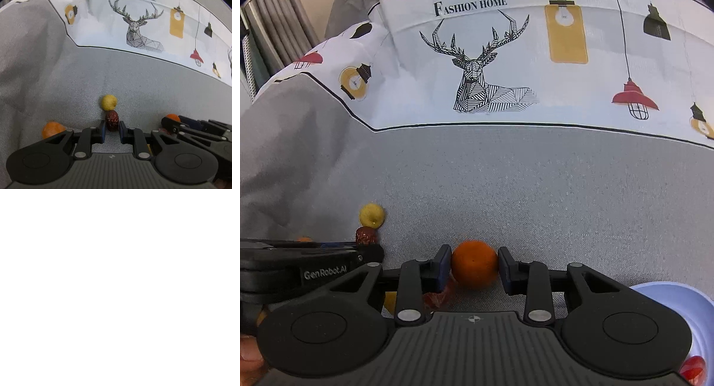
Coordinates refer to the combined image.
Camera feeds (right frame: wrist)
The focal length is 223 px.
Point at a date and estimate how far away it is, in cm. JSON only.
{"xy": [366, 234], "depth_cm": 19.3}
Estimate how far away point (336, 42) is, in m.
0.287
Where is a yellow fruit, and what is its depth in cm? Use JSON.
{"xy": [372, 215], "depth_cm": 20.6}
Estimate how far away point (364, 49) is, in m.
0.301
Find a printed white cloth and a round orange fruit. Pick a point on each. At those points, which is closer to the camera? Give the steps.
Printed white cloth: at (566, 98), depth ≈ 27.5 cm
Round orange fruit: at (474, 261), depth ≈ 13.7 cm
Compare the depths: 13.7 < 27.5
Closer: round orange fruit
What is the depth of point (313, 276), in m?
0.084
